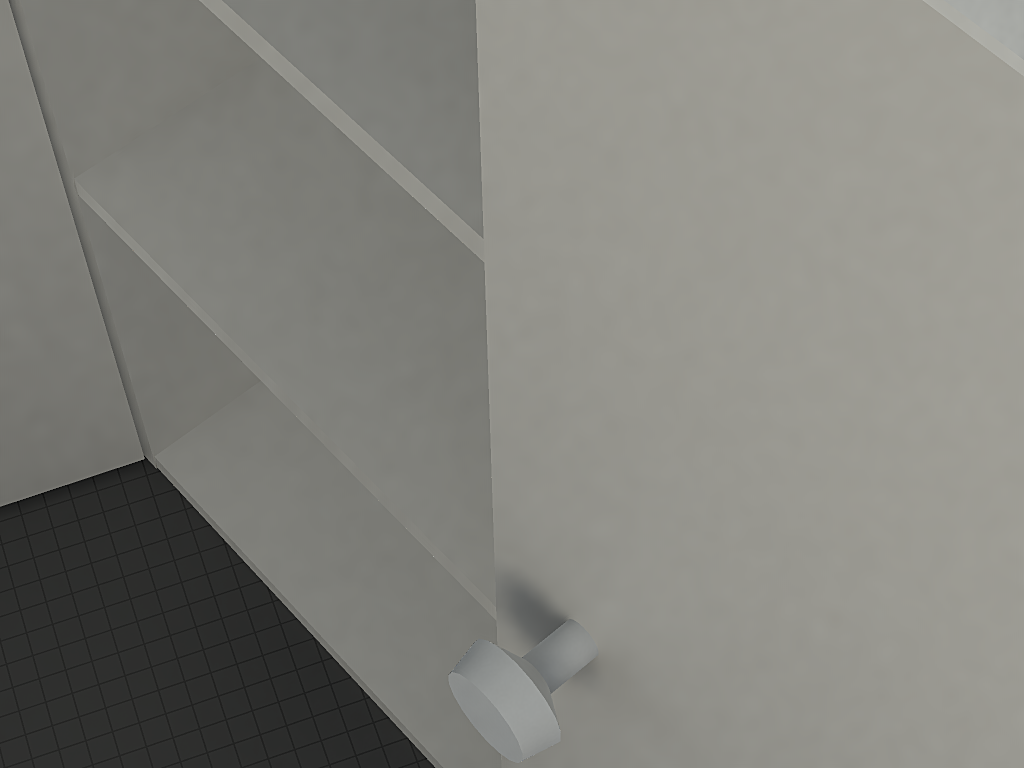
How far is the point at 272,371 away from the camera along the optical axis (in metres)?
0.596

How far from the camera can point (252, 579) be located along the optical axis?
748 mm

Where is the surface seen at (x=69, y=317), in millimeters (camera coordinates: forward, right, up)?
(690, -140, 21)

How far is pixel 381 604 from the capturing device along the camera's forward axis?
0.734 m

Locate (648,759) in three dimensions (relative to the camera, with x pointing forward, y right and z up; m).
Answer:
(0.483, 0.030, -0.083)

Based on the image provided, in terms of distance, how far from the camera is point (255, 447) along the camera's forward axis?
0.768 metres

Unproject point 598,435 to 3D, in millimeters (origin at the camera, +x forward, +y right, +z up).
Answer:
(395, 16, -9)

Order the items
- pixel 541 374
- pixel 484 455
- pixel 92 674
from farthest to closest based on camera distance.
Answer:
pixel 92 674 → pixel 484 455 → pixel 541 374

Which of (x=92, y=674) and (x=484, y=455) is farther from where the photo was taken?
(x=92, y=674)

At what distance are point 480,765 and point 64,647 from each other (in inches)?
5.85

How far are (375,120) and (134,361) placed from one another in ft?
0.978

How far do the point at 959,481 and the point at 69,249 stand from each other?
41.4 cm

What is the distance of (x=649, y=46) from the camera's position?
0.981ft

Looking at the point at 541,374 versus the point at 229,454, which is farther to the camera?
the point at 229,454

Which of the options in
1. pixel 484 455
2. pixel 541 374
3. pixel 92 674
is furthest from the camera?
pixel 92 674

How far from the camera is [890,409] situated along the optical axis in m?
0.306

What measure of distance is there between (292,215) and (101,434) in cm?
16.1

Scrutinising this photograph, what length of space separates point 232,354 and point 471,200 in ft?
1.122

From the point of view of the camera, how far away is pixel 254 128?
0.642 meters

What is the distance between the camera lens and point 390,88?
44.4cm

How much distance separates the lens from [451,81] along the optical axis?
445 mm

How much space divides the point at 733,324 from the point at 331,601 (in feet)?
1.396

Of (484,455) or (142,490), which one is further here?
(142,490)
